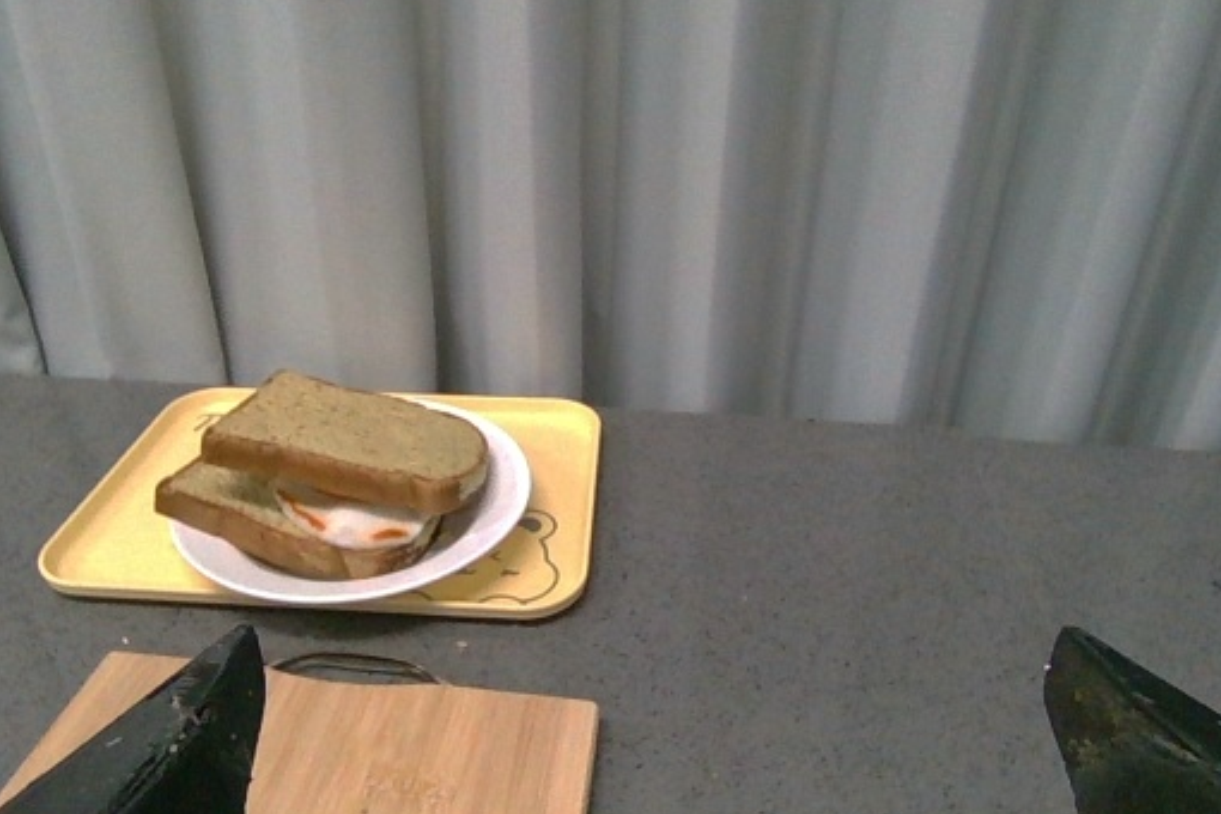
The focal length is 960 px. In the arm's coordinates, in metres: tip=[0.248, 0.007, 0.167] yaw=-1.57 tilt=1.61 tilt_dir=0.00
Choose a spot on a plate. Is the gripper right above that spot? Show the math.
Plate: at (472, 532)
Going straight down, the gripper lands: below the picture
Error right in the picture ≈ -0.063 m
Error up in the picture ≈ 0.368 m
Picture right, in the arm's axes = (cos(yaw), sin(yaw)) = (cos(-1.57), sin(-1.57)) = (0.001, -1.000)
Picture up, in the arm's axes = (-sin(yaw), cos(yaw)) = (1.000, 0.001)
Move = error right × picture right + error up × picture up = -0.063 × (0.001, -1.000) + 0.368 × (1.000, 0.001) = (0.368, 0.063) m
Goal = tip + move = (0.248, 0.007) + (0.368, 0.063) = (0.616, 0.070) m
Length of the move = √(0.368² + 0.063²) = 0.373 m
Lined up (within 0.02 m)? 0.373 ≥ 0.02, so no
